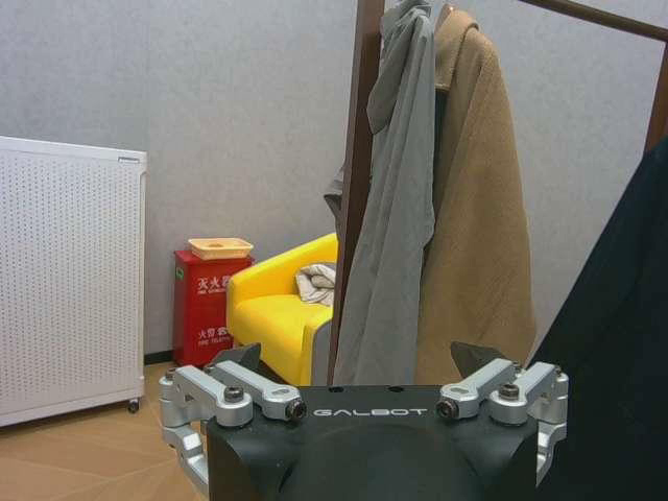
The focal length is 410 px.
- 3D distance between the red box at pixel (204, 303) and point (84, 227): 2.0 feet
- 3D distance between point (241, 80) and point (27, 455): 5.6 feet
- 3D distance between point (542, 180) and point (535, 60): 1.6 feet
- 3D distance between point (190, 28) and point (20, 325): 4.6 feet
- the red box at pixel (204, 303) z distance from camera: 5.8 feet
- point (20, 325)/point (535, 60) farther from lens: point (535, 60)
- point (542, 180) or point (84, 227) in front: point (84, 227)
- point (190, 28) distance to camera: 6.0 feet
